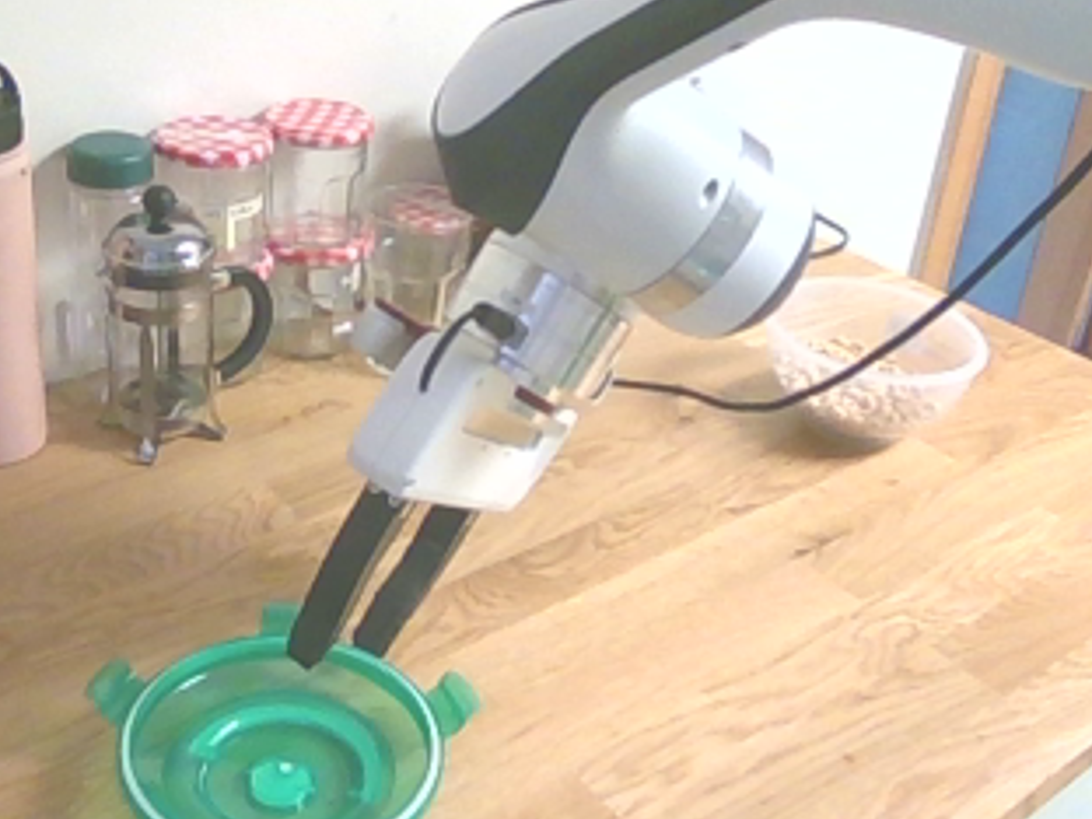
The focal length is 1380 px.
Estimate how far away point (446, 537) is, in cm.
75.1
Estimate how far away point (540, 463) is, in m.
0.785
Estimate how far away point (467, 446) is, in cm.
66.9
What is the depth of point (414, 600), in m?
0.750
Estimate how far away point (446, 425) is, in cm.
62.9
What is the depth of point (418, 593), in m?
0.750
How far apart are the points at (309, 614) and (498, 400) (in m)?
0.139
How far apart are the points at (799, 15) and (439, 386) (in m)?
0.232
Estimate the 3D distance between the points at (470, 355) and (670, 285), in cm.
9.6
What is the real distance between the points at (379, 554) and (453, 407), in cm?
9.0
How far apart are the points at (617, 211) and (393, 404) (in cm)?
13.6
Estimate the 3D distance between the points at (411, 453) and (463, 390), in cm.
3.7
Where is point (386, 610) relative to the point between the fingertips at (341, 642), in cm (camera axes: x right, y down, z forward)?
2.3, -0.8, 3.7
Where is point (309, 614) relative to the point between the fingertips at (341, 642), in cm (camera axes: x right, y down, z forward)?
-1.3, -2.5, -4.3
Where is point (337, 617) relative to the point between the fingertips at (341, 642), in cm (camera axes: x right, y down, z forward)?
0.1, -2.4, -5.0
